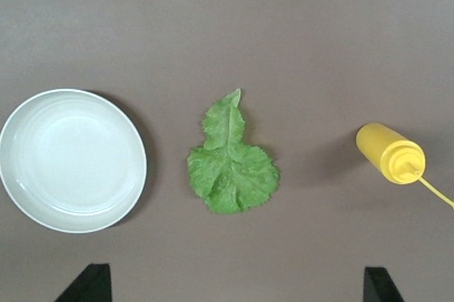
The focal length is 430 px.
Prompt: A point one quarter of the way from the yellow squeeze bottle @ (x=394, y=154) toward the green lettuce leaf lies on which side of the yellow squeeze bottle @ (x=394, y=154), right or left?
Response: Left

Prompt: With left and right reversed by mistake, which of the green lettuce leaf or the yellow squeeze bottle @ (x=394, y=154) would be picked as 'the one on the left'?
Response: The yellow squeeze bottle

